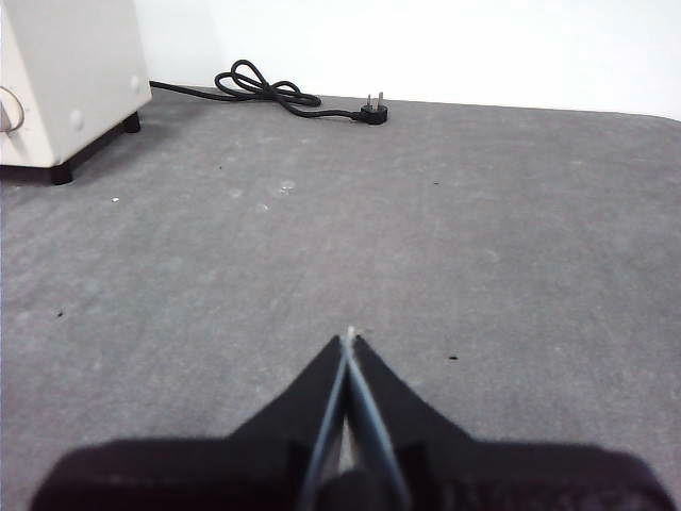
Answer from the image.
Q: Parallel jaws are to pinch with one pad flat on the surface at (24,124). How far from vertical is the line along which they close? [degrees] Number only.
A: 87
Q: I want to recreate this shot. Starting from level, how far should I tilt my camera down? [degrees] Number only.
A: 34
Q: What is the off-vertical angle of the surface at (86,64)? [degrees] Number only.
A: 1
